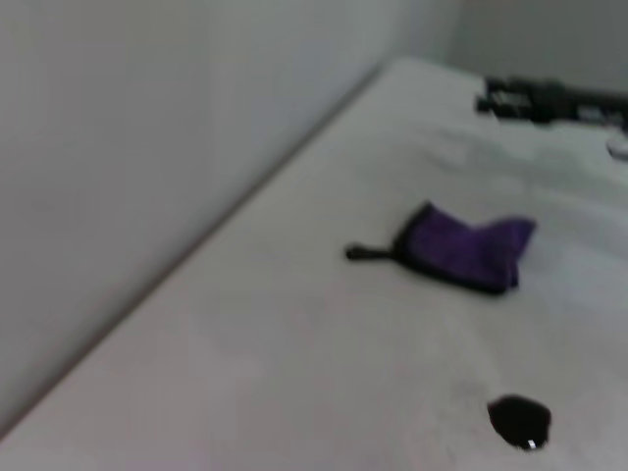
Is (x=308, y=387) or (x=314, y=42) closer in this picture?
(x=308, y=387)

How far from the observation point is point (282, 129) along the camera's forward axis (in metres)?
0.64

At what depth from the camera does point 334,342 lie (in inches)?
19.09

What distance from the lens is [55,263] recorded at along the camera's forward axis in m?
0.41

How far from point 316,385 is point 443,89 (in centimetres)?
53.9

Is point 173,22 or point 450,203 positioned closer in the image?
point 173,22

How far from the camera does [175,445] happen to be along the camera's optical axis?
0.41 meters

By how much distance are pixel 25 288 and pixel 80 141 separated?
0.334 feet

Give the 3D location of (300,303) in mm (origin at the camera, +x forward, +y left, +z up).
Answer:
(513, 6, -56)

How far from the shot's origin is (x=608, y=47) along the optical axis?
3.549ft

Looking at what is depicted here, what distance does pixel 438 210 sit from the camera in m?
0.61

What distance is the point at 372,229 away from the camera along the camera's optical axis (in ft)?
1.96

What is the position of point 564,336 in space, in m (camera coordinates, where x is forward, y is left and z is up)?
(0.519, -0.221, -0.084)

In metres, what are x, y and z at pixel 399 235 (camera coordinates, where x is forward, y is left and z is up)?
(0.589, -0.091, 0.002)

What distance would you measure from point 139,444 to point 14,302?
0.408 feet

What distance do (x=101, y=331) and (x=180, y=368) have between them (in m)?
0.08

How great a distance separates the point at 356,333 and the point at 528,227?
227 mm

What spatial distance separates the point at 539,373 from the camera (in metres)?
0.48

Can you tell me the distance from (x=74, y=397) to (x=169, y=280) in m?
0.13

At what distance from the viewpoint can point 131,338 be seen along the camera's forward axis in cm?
46.8

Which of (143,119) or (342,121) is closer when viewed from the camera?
(143,119)
